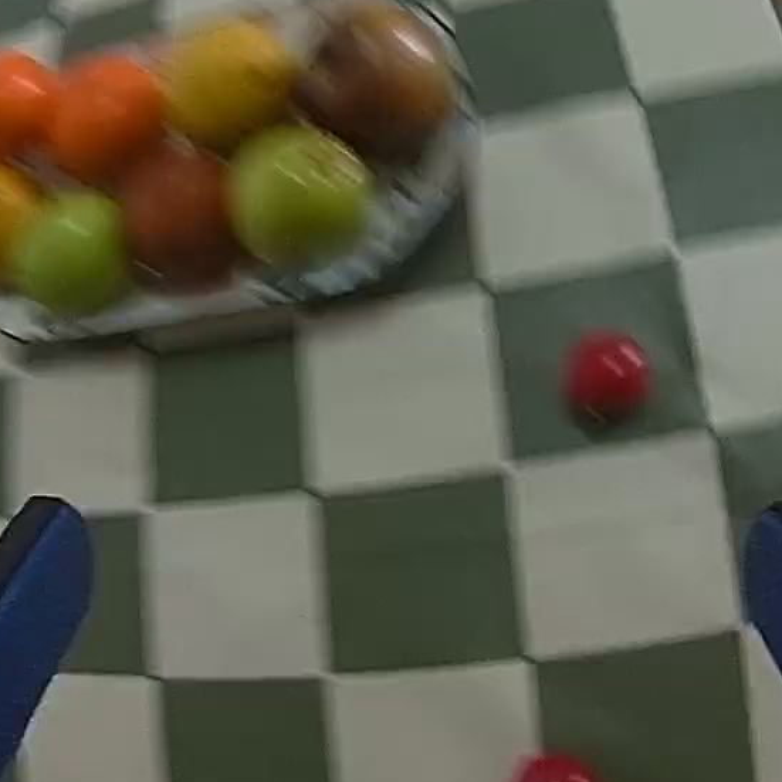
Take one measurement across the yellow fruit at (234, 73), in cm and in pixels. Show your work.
Real size ~ 5.7 cm
Opposite edges: (168, 115), (282, 44)
Size in the image = sqrt((282 - 168)**2 + (115 - 44)**2) = 134 px
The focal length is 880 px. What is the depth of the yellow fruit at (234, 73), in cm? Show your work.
Distance from the camera = focal length * real size / size in the image = 880 * 5.7 / 134 = 37.4 cm
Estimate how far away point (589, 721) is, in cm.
27.7
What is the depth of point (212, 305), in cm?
35.5
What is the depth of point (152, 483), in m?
0.358
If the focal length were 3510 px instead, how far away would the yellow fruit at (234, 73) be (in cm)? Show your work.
Distance from the camera = focal length * real size / size in the image = 3510 * 5.7 / 134 = 149.3 cm
